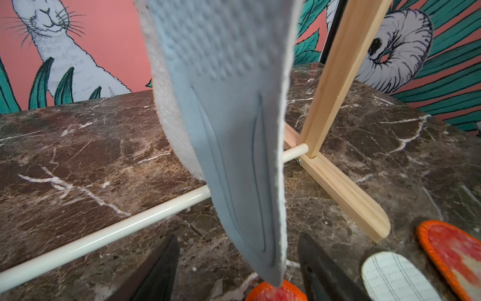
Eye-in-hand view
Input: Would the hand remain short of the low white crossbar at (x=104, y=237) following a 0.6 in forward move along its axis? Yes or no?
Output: Yes.
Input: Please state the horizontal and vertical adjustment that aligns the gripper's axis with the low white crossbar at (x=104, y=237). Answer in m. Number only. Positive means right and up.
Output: [-0.111, -0.041]
